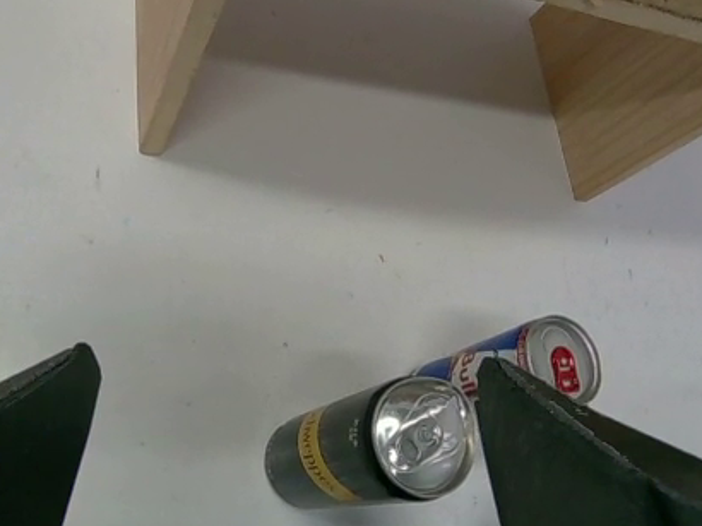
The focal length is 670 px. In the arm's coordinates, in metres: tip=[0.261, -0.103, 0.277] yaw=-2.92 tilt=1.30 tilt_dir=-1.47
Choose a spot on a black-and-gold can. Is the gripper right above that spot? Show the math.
Black-and-gold can: pixel (365, 448)
Going straight down, the gripper lands at: (106, 483)
Gap right in the picture: about 0.089 m
Gap up in the picture: about 0.008 m
Picture right, in the arm's axes = (cos(yaw), sin(yaw)) = (cos(-2.92), sin(-2.92)) = (-0.976, -0.220)
Picture up, in the arm's axes = (-sin(yaw), cos(yaw)) = (0.220, -0.976)
Move = gap right * picture right + gap up * picture up = 0.089 * (-0.976, -0.220) + 0.008 * (0.220, -0.976) = (-0.085, -0.027) m
Goal = tip + move = (0.261, -0.103) + (-0.085, -0.027) = (0.176, -0.130) m
Length of the move = sqrt((-0.085)^2 + (-0.027)^2) = 0.089 m
Lined up (within 0.02 m)? 0.089 >= 0.02, so no
